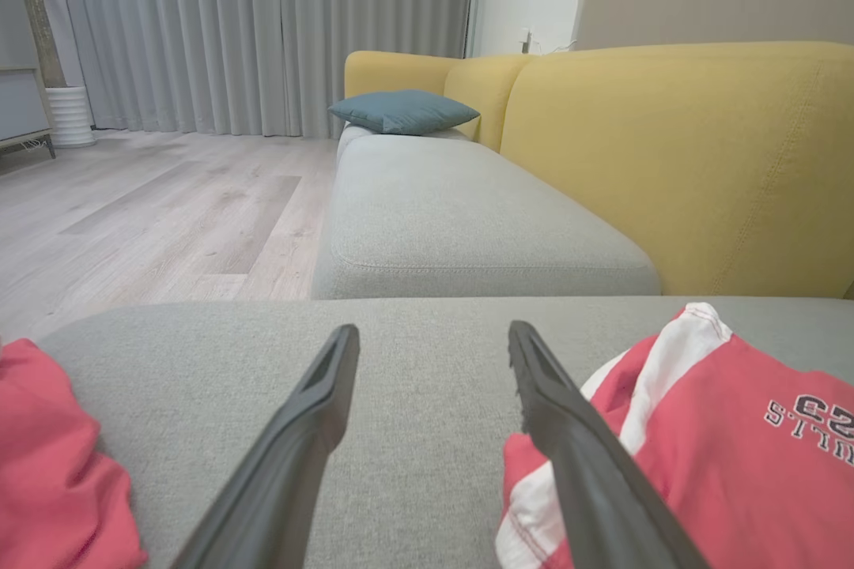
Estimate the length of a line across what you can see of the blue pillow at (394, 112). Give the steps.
Physical size: about 63.8 cm
Opposite edges: (331, 112), (478, 112)
Apparent size = 478 - 331 = 147 px
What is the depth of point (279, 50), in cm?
300.3
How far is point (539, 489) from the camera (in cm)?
13.7
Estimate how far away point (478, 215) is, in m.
0.658
